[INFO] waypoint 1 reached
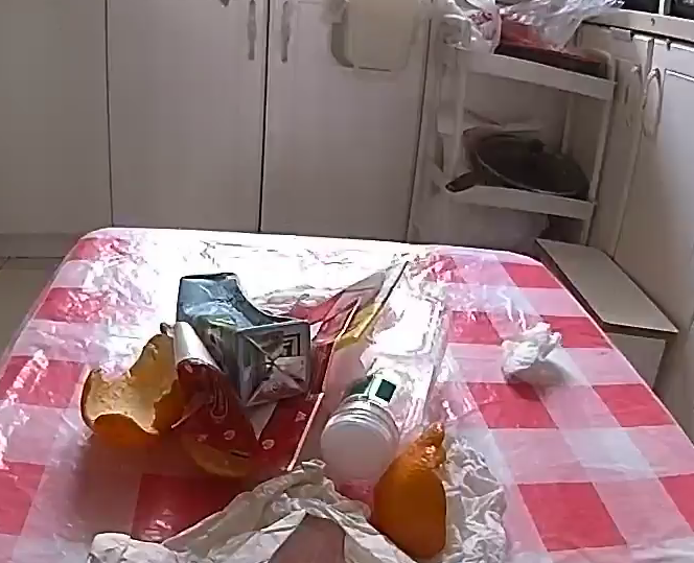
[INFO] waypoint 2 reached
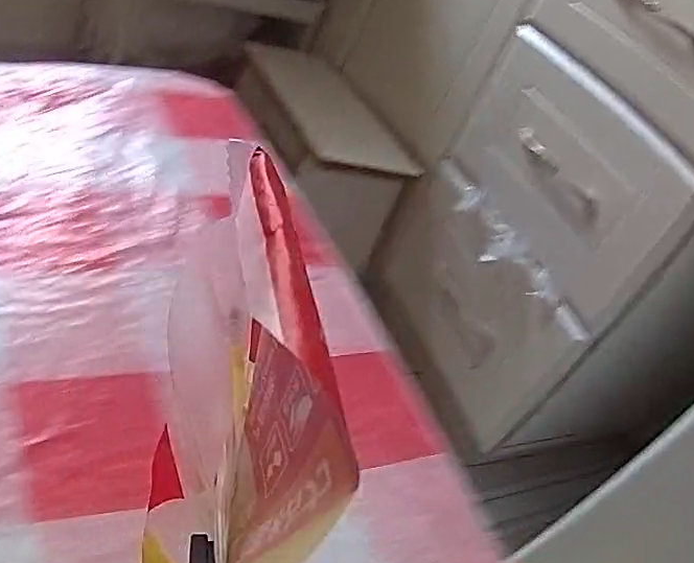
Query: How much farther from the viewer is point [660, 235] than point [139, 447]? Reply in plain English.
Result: The depth gap between point [139, 447] and the farther point [660, 235] is 41 cm.
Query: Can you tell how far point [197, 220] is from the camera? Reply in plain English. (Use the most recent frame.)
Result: Seen from the camera, point [197, 220] lies at a depth of 31 cm.
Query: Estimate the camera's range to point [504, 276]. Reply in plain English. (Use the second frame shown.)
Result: The z-distance from the camera to point [504, 276] is 78 cm.
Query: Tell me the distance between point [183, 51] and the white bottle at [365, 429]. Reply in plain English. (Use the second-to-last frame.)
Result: The actual distance between point [183, 51] and the white bottle at [365, 429] is close to 128 cm.
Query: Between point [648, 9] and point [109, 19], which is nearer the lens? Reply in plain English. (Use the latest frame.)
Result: The nearer to the camera, of point [109, 19] and point [648, 9], is point [648, 9].
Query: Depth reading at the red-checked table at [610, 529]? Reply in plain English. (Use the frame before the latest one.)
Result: The camera's distance to the red-checked table at [610, 529] comes out to 33 cm.
